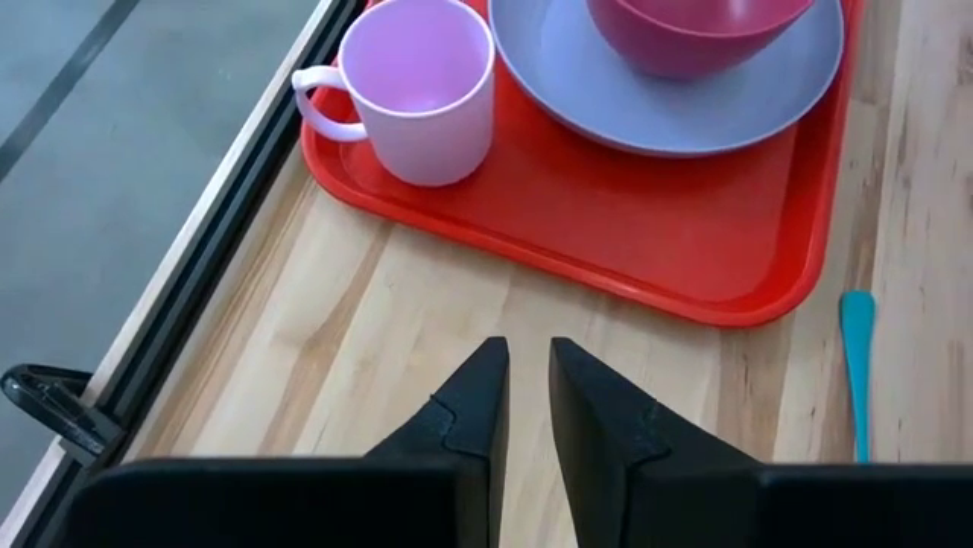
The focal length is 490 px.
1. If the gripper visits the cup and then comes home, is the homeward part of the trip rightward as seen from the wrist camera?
yes
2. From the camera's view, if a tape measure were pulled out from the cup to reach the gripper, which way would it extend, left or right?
right
